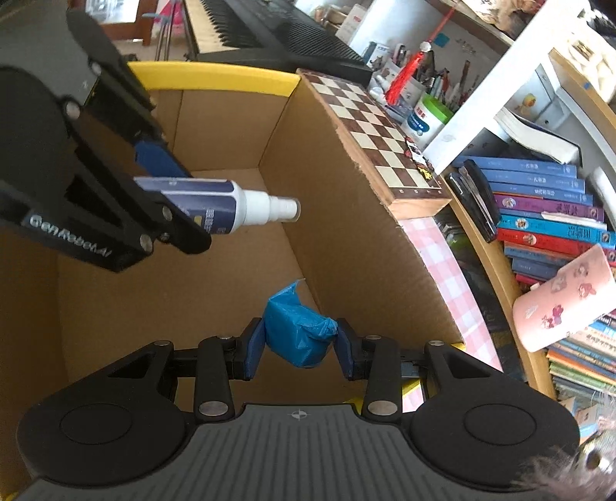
What's the difference between how far the surface at 517,129 is and how far the surface at 303,343 is from the camera? I need it in mm. Roughly is fine. Don't use digits.
one hundred sixty-two millimetres
Relative to the surface at 120,202, how far back does the crumpled blue plastic packet seen at 298,333 sit? I need it in mm. Roughly is fine. Don't use digits.
thirty-nine millimetres
From this vantage point, how far off is the surface at 333,59? I need it in mm. Roughly is fine. Don't use digits.
four hundred seventy millimetres
farther from camera: the surface at 146,406 than the surface at 496,48? Return a boolean.
false
I want to know how far the surface at 250,138 is from the camera. I need it in mm. Roughly is fine. Don't use digits.
two hundred fifty-five millimetres
The crumpled blue plastic packet seen at 298,333 and the surface at 146,406: distance? I need it in mm. Roughly is fine. Don't use digits.
eighty-two millimetres
If I drew a straight line from the surface at 333,59 to the surface at 120,202, how long would it be? I need it in mm. Roughly is fine. Don't use digits.
five hundred forty-seven millimetres
